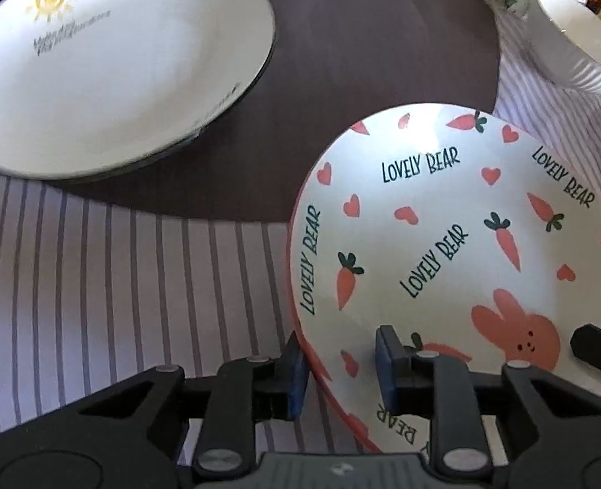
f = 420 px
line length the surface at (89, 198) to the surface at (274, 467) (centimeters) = 16.5
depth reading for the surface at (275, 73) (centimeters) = 24.0
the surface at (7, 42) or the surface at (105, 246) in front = surface at (105, 246)
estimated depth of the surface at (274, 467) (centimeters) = 6.1
